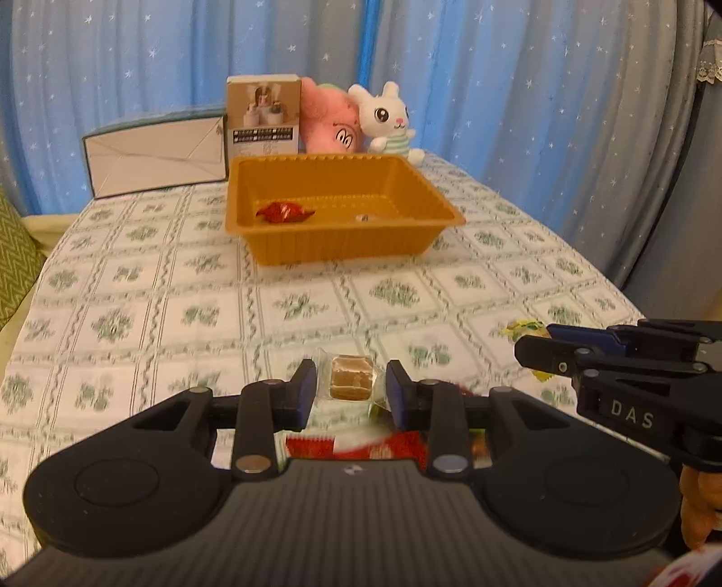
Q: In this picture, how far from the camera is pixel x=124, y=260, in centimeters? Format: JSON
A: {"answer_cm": 35.6}
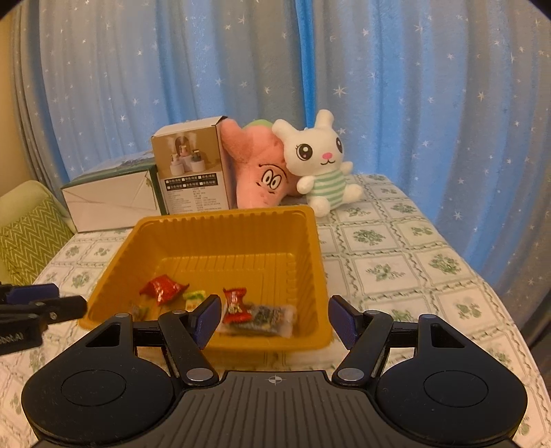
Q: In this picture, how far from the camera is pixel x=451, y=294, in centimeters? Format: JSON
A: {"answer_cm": 28.2}
